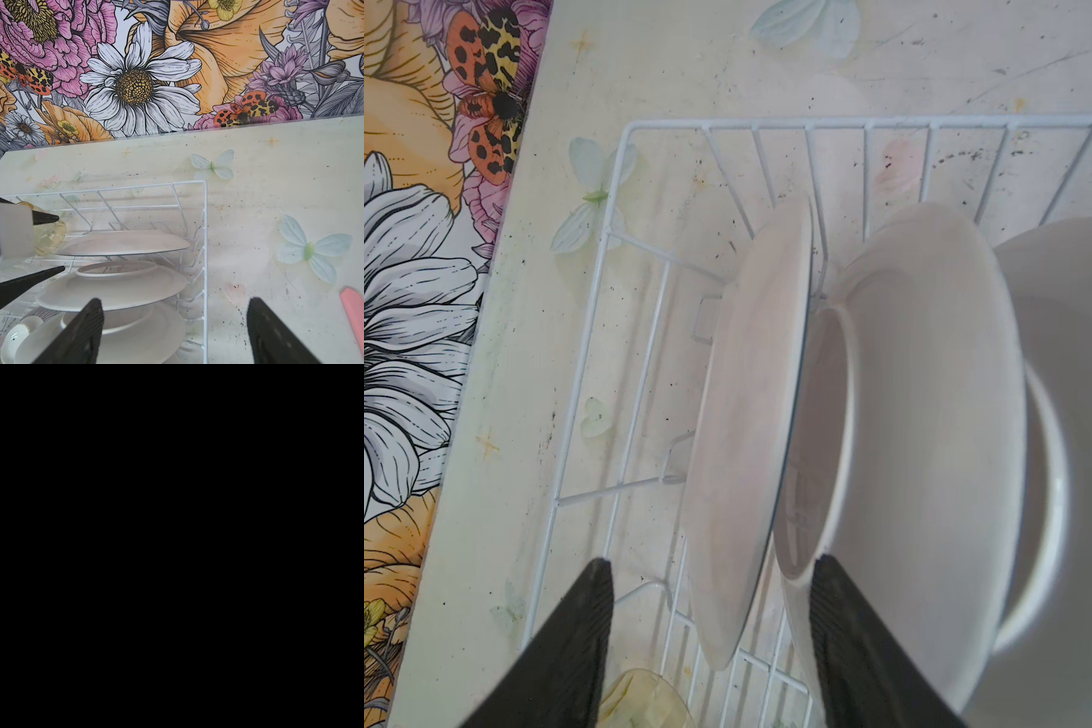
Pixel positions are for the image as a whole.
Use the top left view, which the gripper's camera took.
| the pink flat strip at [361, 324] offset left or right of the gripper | 24.8 centimeters to the right |
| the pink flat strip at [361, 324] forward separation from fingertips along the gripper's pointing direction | 10.1 centimeters |
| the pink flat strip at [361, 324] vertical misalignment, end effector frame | 17.6 centimeters down |
